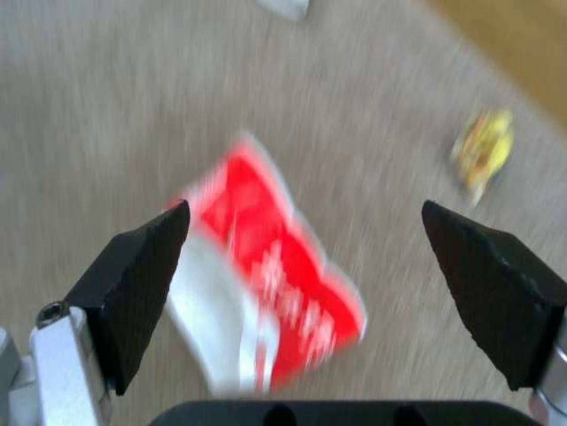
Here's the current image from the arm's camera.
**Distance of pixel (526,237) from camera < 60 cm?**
yes

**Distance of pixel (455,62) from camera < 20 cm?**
no

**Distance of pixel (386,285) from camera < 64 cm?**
yes

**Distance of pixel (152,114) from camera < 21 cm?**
no

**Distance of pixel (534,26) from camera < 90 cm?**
yes

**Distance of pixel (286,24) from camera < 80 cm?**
yes

